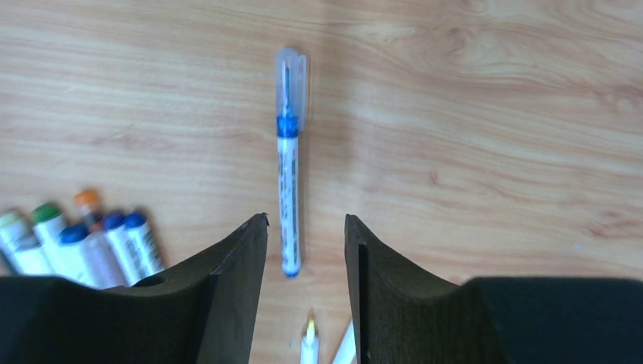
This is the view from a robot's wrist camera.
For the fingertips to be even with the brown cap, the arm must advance 3.1cm.
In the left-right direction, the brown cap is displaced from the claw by 12.9cm left.
